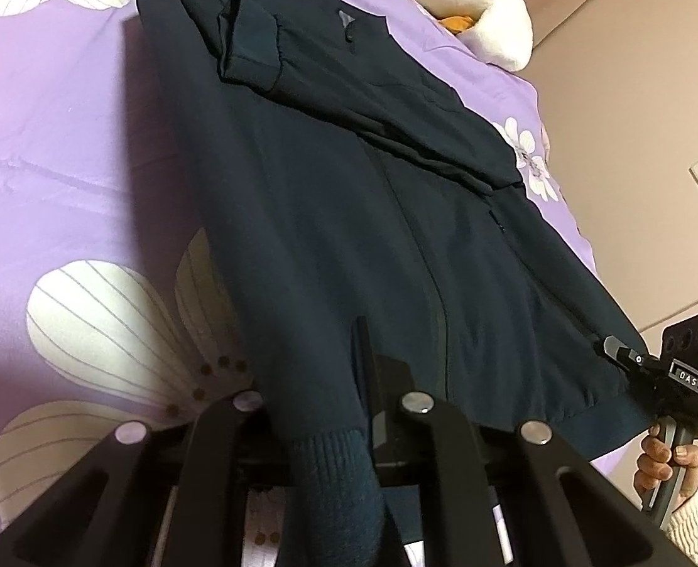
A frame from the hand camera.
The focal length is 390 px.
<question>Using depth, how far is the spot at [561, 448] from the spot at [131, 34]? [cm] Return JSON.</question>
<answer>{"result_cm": 35.0}</answer>
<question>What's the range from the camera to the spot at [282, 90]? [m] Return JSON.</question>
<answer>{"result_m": 0.283}</answer>
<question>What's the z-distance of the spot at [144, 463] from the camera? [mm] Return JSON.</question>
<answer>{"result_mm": 67}</answer>
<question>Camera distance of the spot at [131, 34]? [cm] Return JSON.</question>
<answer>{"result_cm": 21.9}</answer>
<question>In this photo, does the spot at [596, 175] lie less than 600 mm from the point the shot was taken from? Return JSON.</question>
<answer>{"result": false}</answer>
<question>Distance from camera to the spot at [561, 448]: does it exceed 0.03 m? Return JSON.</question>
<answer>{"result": true}</answer>
